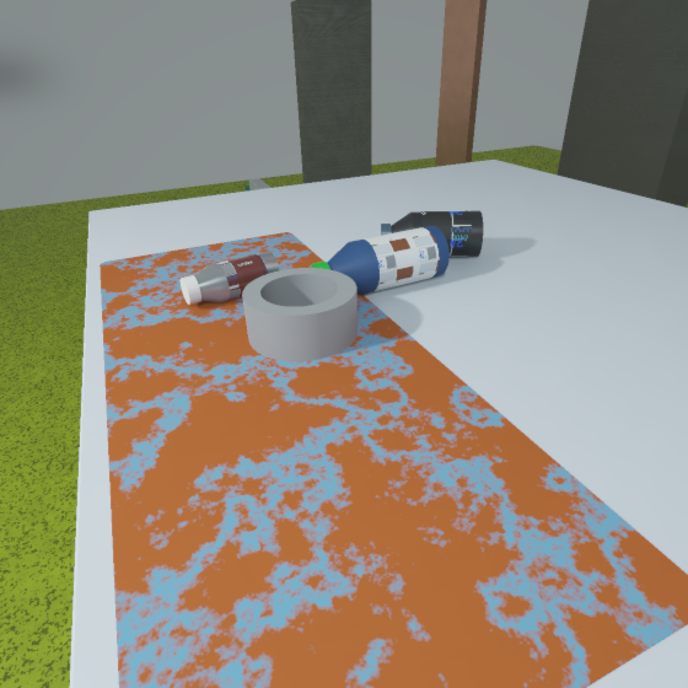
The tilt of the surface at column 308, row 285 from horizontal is 90 deg.
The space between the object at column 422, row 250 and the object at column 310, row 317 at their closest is 0.5 centimetres.
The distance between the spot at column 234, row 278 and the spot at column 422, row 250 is 21.5 centimetres.
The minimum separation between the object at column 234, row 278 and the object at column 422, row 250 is 4.1 centimetres.
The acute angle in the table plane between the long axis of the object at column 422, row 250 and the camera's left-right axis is 26 deg.
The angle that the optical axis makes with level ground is 31 deg.
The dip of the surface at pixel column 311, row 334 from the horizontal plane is 90 deg.
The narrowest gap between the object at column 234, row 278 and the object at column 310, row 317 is 4.7 centimetres.
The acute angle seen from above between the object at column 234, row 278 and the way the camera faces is 58 deg.
